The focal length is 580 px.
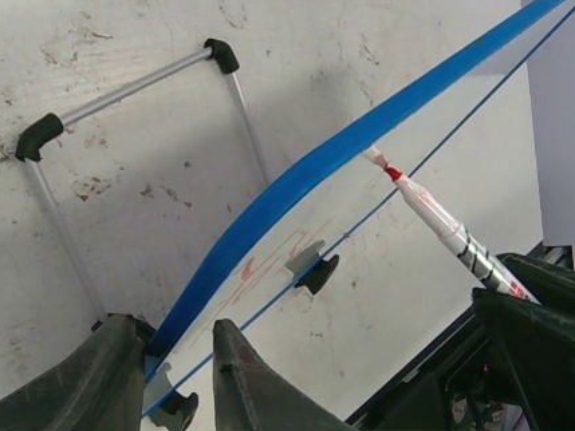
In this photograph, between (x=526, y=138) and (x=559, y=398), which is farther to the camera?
(x=526, y=138)

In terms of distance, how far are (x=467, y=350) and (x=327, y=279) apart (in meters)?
0.265

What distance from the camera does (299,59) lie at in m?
0.417

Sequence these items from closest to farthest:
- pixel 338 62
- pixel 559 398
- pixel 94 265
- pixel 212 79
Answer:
pixel 559 398 < pixel 94 265 < pixel 212 79 < pixel 338 62

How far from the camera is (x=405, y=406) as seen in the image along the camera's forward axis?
20.17 inches

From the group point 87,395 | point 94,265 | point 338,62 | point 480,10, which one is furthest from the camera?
point 480,10

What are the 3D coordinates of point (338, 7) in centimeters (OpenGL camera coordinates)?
(3.5, 15.4, -45.6)

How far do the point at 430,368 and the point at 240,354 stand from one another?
475 millimetres

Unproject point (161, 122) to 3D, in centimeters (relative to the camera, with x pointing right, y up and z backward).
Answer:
(-7.0, 5.1, -31.8)

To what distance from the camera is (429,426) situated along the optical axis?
53.9cm

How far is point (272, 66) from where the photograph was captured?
1.293ft

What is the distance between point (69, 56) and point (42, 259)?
99mm

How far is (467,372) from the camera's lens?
0.594 metres

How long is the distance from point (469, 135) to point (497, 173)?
0.276 ft

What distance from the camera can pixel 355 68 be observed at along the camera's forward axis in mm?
472

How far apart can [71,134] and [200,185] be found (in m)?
0.088

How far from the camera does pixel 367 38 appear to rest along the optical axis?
1.595ft

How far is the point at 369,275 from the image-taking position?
1.577 ft

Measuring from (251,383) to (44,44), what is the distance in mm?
229

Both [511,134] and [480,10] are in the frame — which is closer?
[480,10]

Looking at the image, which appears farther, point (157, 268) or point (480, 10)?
point (480, 10)

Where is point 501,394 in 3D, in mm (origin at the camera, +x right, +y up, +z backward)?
(219, -186, -627)

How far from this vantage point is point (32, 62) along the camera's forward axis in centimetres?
25.9
